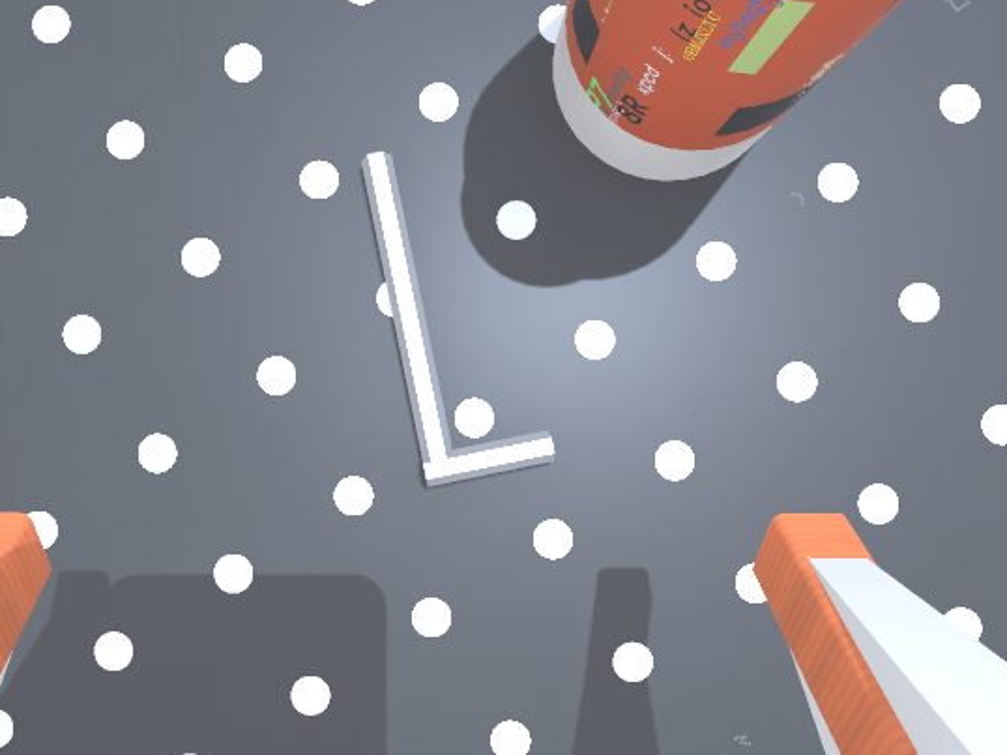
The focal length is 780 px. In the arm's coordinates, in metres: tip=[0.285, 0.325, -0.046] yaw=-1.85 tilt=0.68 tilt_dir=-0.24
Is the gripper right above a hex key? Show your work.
Hex key: pixel (420, 349)
Spot straight below the gripper: (413, 512)
Error right in the image ≈ 0.002 m
Error up in the image ≈ 0.031 m
Image right, in the arm's axes = (cos(yaw), sin(yaw)) = (cos(-1.85), sin(-1.85)) = (-0.276, -0.961)
Image up, in the arm's axes = (-sin(yaw), cos(yaw)) = (0.961, -0.276)
Move = error right × image right + error up × image up = 0.002 × (-0.276, -0.961) + 0.031 × (0.961, -0.276) = (0.029, -0.010) m
Target = tip + move = (0.285, 0.325) + (0.029, -0.010) = (0.314, 0.315) m
Length of the move = √(0.029² + (-0.010)²) = 0.031 m
Lined up (within 0.02 m)? 0.031 ≥ 0.02, so no
